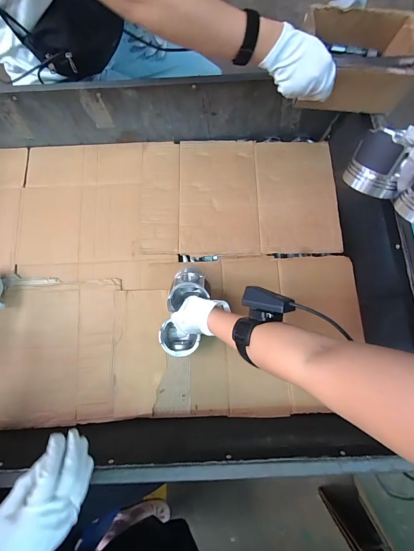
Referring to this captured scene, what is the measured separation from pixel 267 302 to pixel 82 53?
0.643 metres

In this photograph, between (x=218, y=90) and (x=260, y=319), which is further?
(x=218, y=90)

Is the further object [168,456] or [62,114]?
[62,114]

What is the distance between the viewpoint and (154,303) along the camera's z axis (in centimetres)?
66.9

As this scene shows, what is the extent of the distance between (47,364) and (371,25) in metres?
1.004

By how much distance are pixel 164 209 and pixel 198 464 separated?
54.0cm

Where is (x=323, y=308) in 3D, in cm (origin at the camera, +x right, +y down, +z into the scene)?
(27.0, 7.3, 68.6)

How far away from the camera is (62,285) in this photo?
67.3 cm

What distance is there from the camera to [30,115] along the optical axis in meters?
0.614

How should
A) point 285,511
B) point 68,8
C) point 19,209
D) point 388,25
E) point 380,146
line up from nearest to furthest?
point 380,146 → point 68,8 → point 388,25 → point 19,209 → point 285,511

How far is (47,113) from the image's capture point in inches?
24.05

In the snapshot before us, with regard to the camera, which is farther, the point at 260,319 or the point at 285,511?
the point at 285,511

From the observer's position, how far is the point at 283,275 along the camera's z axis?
0.703 meters

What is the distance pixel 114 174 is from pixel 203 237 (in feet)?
0.983

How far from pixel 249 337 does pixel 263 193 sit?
1.501ft

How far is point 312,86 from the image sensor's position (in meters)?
0.459

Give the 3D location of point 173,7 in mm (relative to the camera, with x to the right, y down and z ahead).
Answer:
(-47, -376, 360)

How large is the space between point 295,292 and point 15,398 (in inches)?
27.06

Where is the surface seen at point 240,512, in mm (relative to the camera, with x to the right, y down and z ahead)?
(116, 864, 1130)

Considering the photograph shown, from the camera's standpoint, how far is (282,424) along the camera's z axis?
61.3 cm

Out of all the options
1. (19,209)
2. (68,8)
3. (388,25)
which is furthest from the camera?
(19,209)

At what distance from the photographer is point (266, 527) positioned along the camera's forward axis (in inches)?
43.67

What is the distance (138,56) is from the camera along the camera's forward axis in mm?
721
